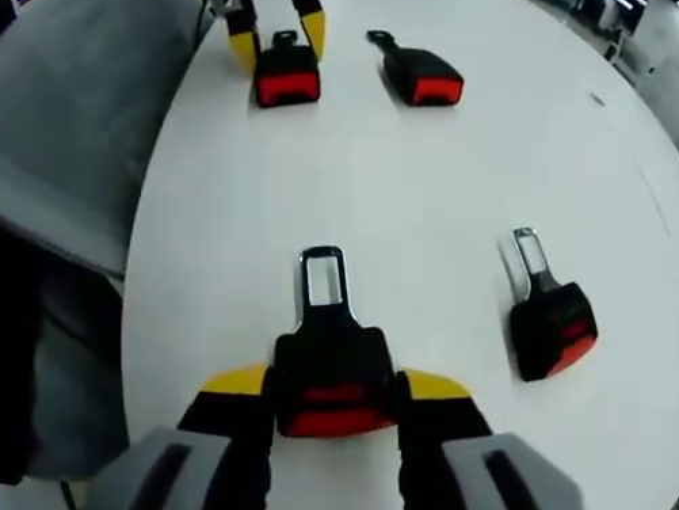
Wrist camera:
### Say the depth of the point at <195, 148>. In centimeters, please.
Maybe 18.2 centimeters.

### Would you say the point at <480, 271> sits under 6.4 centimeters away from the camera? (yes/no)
No.

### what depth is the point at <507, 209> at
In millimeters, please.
Close to 171 millimeters.

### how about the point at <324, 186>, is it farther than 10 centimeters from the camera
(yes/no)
Yes.

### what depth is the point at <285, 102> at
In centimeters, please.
About 19.4 centimeters.

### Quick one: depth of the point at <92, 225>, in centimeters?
That's 12.9 centimeters.

